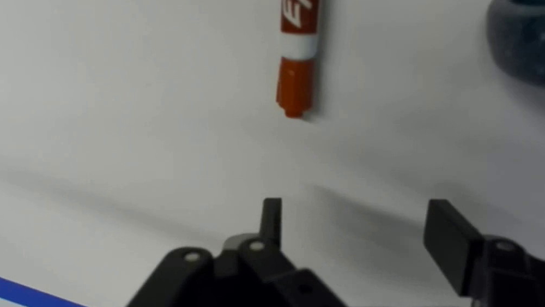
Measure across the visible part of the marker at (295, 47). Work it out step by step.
Real size ≈ 1.6 cm
Edge pixels: (281, 47), (316, 48)
Size in pixels = √((316 - 281)² + (48 - 47)²) = 35 px
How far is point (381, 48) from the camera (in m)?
0.179
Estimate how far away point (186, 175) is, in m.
0.227
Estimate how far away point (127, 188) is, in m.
0.237
